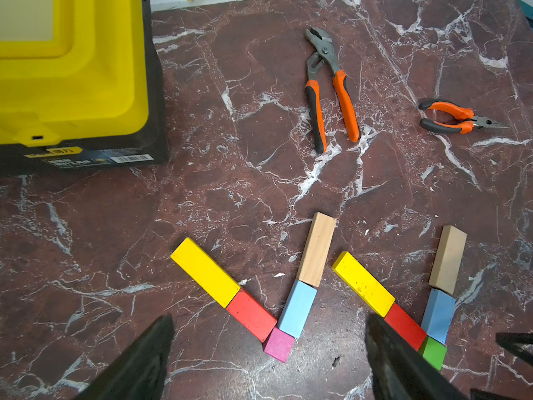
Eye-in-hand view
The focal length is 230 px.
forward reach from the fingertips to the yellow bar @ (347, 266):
18cm.
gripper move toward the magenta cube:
Right 1cm, down 19cm and forward 11cm.
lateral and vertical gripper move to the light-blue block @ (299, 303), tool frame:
Right 4cm and down 16cm.
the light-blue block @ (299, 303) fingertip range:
22cm.
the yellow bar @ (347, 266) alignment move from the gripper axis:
Right 11cm and down 14cm.
